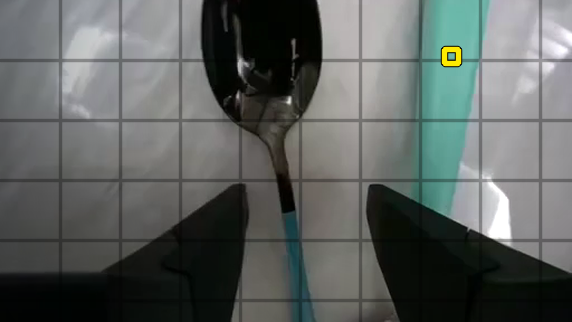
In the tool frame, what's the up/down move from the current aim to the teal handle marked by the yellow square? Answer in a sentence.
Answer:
In the wrist view, the vertical jog that puts the tool tip in line with the teal handle marked by the yellow square is 4.1 cm up.
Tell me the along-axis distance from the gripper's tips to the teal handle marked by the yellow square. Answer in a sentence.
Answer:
The approach-axis offset between the TCP and the teal handle marked by the yellow square is 1.7 cm.
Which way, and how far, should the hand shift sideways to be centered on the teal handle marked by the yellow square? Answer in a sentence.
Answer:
To be in line with the teal handle marked by the yellow square, the fingertips should slide 4.6 cm to the right.
